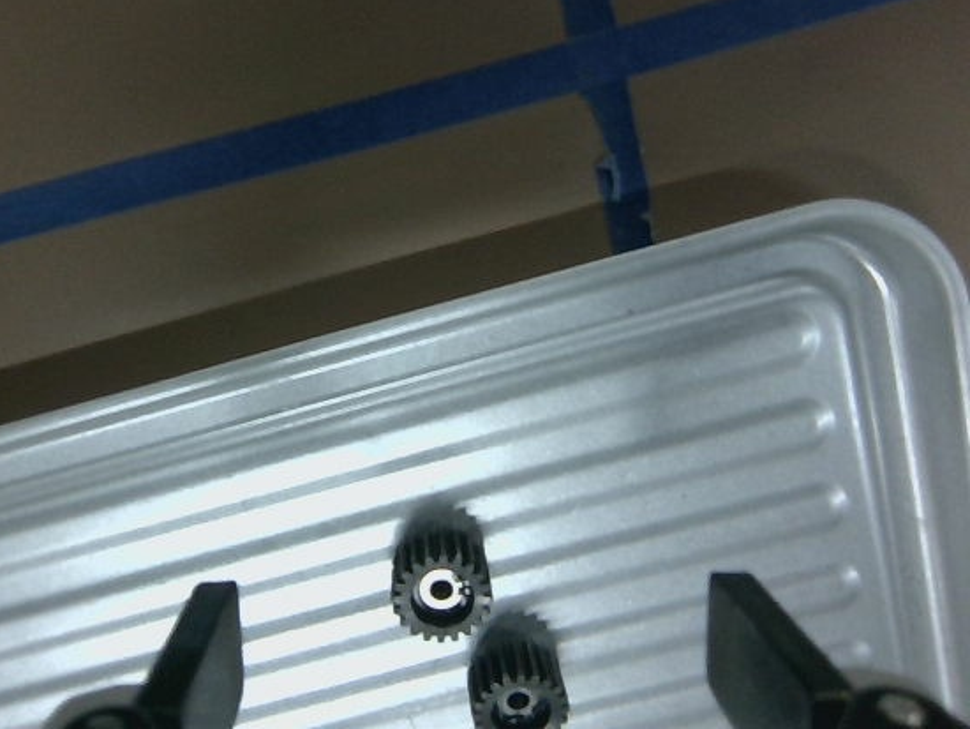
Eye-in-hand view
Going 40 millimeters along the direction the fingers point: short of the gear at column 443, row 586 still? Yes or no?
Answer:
No
